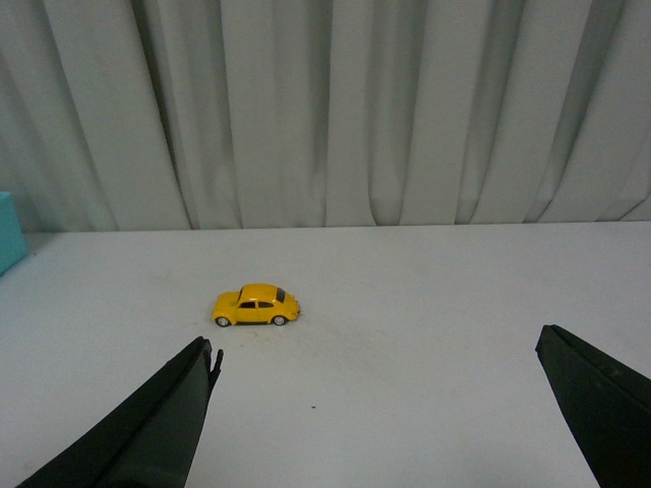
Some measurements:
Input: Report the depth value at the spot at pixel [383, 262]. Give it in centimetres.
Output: 59.1 centimetres
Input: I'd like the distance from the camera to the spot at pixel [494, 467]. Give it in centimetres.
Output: 33.2 centimetres
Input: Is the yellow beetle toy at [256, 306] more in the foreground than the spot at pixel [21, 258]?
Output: Yep
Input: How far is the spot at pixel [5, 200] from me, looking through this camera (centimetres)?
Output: 55.3 centimetres
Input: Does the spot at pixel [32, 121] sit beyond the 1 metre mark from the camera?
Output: Nope
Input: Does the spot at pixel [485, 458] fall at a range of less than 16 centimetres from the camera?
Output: Nope
